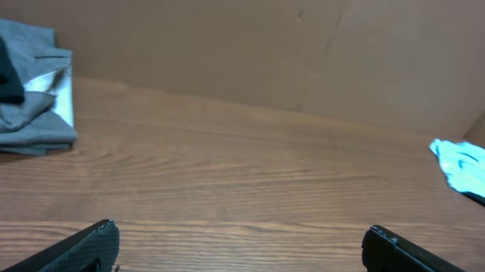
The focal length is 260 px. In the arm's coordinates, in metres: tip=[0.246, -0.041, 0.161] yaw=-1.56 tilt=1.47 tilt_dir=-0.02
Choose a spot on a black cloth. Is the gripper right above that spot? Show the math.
Black cloth: pixel (5, 90)
Spot straight below the gripper: below the image
Gap right in the image ≈ -0.259 m
Gap up in the image ≈ 0.226 m
Image right, in the arm's axes = (cos(yaw), sin(yaw)) = (cos(-1.56), sin(-1.56)) = (0.011, -1.000)
Image up, in the arm's axes = (-sin(yaw), cos(yaw)) = (1.000, 0.011)
Move = gap right · image right + gap up · image up = -0.259 · (0.011, -1.000) + 0.226 · (1.000, 0.011) = (0.223, 0.261) m
Target = tip + move = (0.246, -0.041) + (0.223, 0.261) = (0.469, 0.220) m
Distance to move = √(0.223² + 0.261²) = 0.343 m
Lined up (within 0.02 m)? 0.343 ≥ 0.02, so no
